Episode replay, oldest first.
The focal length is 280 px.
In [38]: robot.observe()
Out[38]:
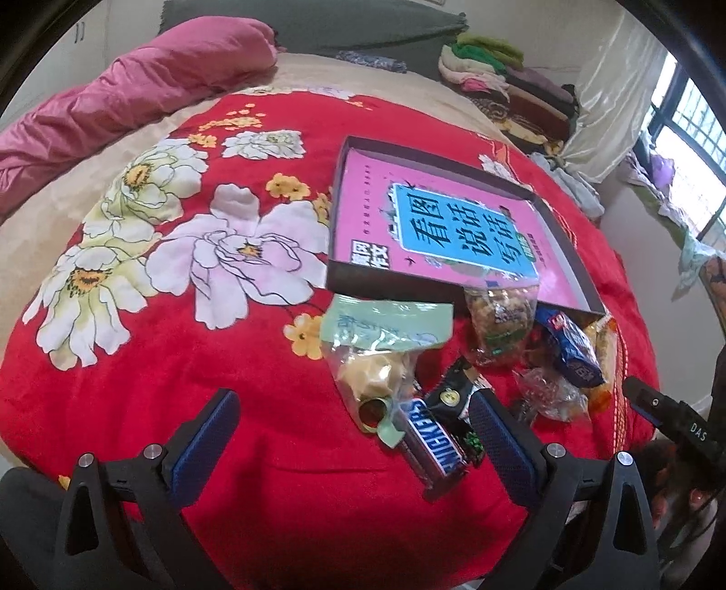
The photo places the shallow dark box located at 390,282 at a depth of 18.5 cm.
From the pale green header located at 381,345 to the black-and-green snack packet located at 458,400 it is 5.7 cm.
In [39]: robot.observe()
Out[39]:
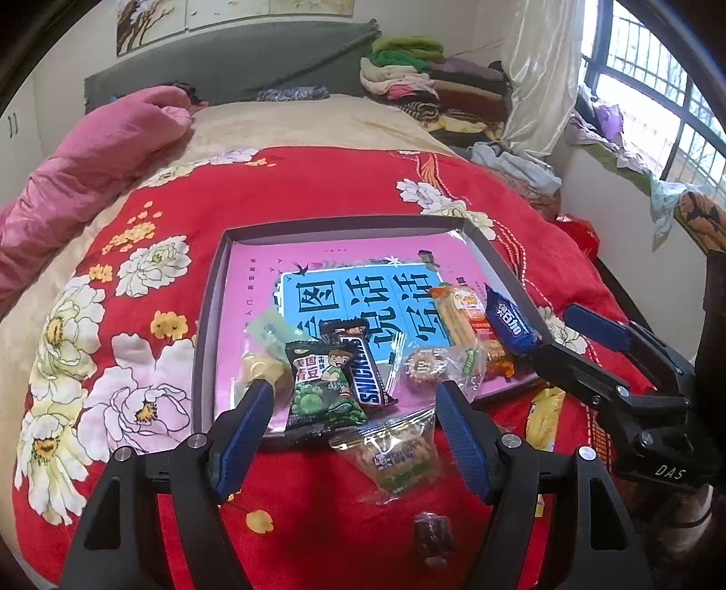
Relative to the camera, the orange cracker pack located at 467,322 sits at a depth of 22.6 cm.
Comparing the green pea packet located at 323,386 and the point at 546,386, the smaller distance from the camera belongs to the green pea packet located at 323,386.
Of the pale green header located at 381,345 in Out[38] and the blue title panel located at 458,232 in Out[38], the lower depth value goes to the pale green header.
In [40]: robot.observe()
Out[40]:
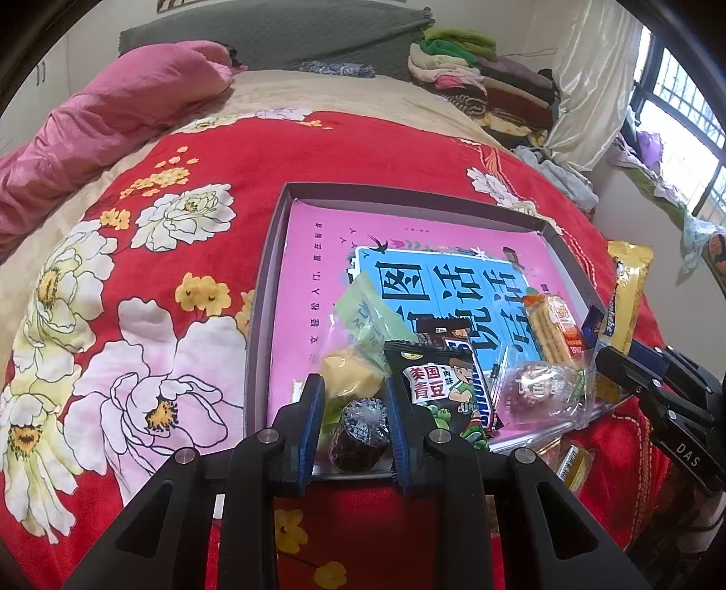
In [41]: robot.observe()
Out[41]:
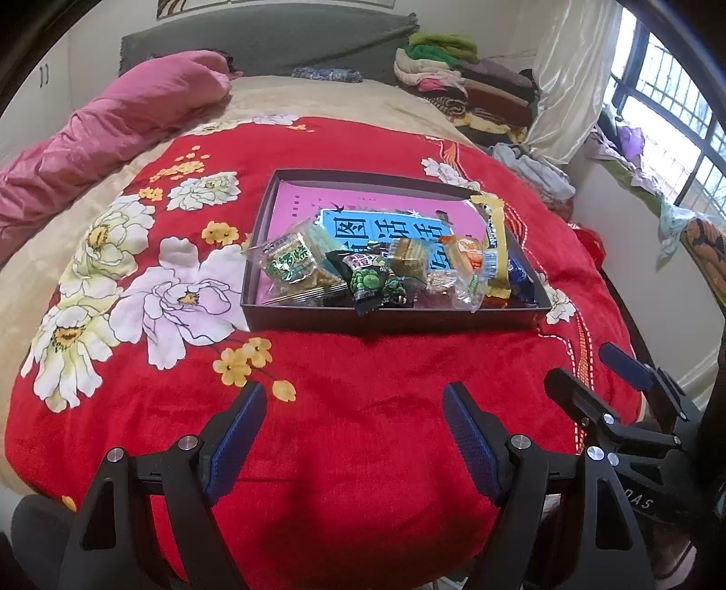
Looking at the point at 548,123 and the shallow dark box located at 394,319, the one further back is the point at 548,123.
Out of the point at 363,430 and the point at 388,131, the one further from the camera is the point at 388,131.
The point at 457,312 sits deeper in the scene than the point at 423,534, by 8.1 cm.
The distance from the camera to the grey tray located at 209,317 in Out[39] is 21.7 cm.
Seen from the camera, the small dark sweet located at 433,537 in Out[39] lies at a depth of 13.6 cm.
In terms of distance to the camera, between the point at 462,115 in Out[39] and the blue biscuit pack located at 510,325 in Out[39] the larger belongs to the point at 462,115 in Out[39].
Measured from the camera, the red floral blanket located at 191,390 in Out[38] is 14.3 cm away.
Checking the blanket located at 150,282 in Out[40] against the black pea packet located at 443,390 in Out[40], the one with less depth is the black pea packet.
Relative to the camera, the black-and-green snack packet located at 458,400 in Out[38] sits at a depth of 15.0 cm.
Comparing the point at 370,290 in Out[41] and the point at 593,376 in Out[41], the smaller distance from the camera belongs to the point at 370,290 in Out[41].
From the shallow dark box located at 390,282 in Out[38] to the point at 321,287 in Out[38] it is 4.8 cm.
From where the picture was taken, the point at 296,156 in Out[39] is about 50.6 cm away.
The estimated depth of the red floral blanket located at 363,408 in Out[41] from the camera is 19.5 cm.
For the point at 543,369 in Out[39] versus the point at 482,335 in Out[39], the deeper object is the point at 482,335 in Out[39].
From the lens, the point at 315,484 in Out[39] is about 15.8 cm away.
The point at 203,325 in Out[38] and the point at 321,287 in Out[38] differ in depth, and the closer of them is the point at 203,325 in Out[38].
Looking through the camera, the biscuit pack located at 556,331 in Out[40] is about 17.8 cm away.
